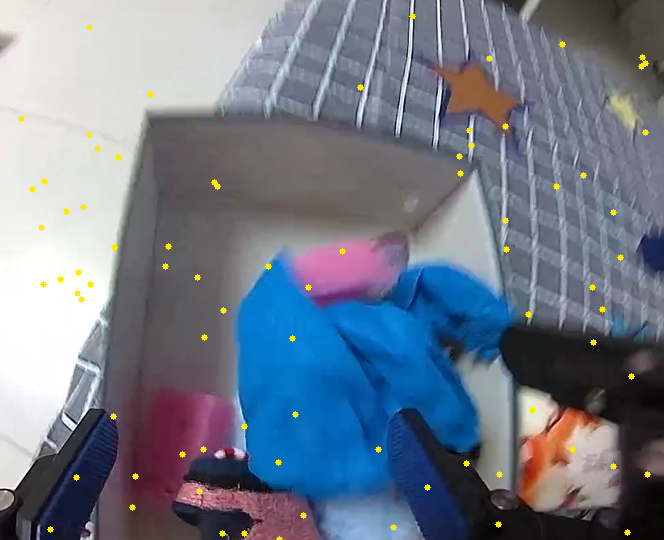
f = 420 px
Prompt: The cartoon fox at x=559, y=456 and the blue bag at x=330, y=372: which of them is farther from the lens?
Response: The cartoon fox

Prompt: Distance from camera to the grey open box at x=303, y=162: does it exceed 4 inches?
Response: Yep

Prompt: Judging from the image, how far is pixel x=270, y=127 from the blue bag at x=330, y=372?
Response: 5 inches

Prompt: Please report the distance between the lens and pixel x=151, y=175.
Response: 9 inches

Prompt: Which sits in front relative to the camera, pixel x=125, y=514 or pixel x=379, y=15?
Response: Pixel x=125, y=514

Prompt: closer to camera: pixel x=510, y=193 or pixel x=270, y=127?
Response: Pixel x=270, y=127

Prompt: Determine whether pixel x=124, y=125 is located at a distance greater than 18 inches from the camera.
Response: Yep

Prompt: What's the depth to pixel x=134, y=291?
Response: 8 inches

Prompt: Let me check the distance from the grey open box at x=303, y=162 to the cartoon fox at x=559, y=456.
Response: 10 inches

